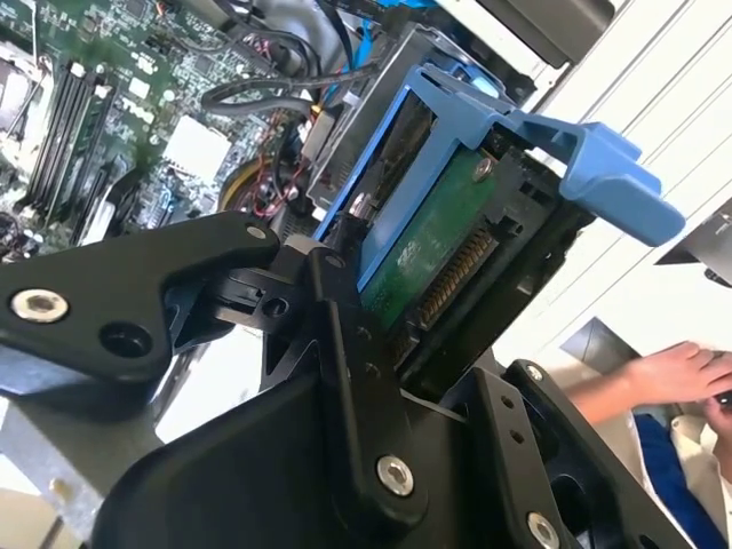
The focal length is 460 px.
[request] Estimate the distance from the camera to the spot at (x=176, y=276).
[reply] Roughly 3.3 in from the viewpoint.
[request] Estimate how far from the lens the spot at (x=501, y=82) is.
[reply] Estimated at 9.3 in.
[request] Which is farther from the spot the photo was taken from, the spot at (x=88, y=288) or the disk at (x=440, y=247)?
[reply] The disk at (x=440, y=247) is more distant.
[request] In this picture, how far from the camera is the spot at (x=571, y=309)?
[reply] Maybe 20.1 in.
